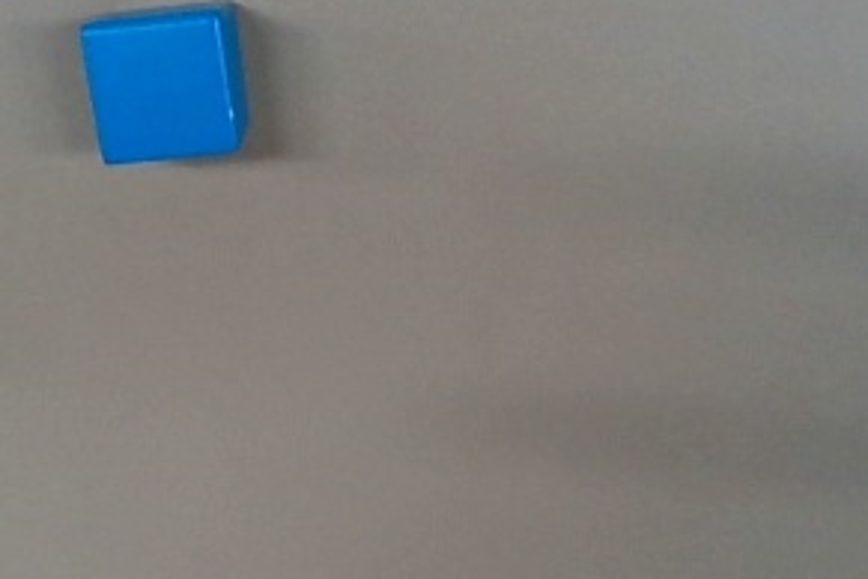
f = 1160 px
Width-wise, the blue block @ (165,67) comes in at 0.054 metres.
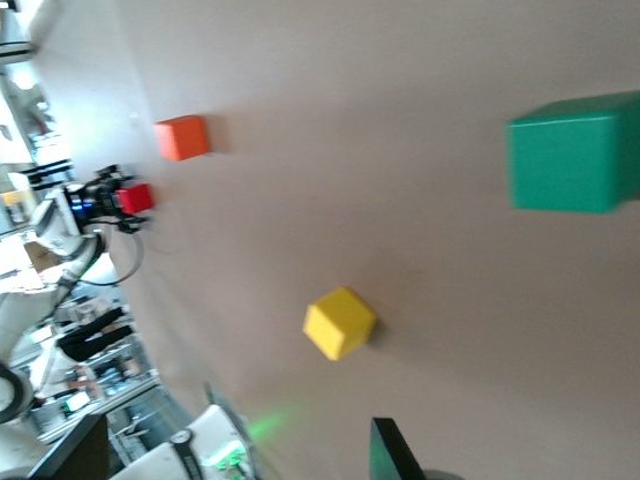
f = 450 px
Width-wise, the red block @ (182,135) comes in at 0.066 metres.
